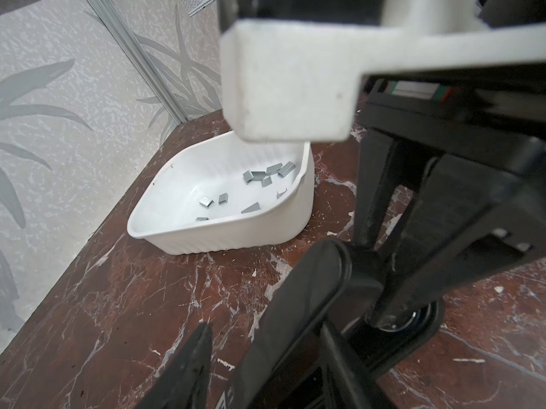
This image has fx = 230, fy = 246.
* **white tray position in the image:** (222, 240)
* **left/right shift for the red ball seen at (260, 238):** No red ball in view
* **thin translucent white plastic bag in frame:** False
